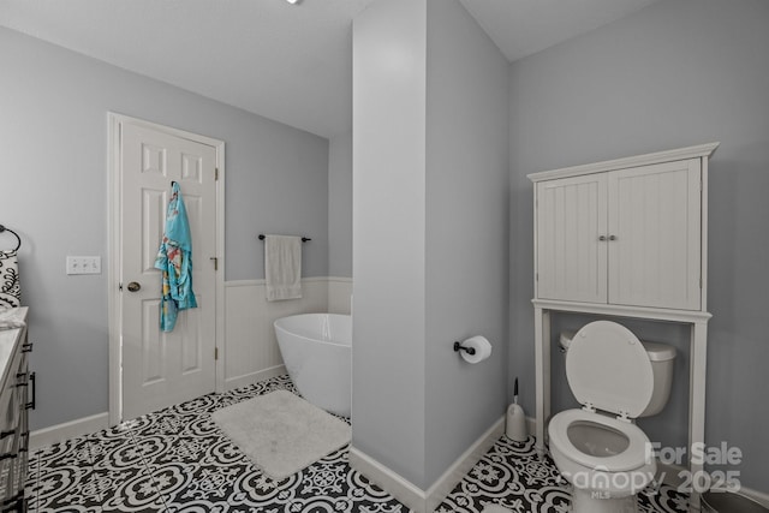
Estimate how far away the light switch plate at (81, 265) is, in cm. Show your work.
Edges: (66, 265), (101, 265)
Real size ≈ 23.2 cm
Size in pixels = 101 − 66 = 35 px
Focal length ≈ 340 px
Depth = focal length × real size ÷ size in pixels = 340 × 23.2 ÷ 35 = 225.4 cm
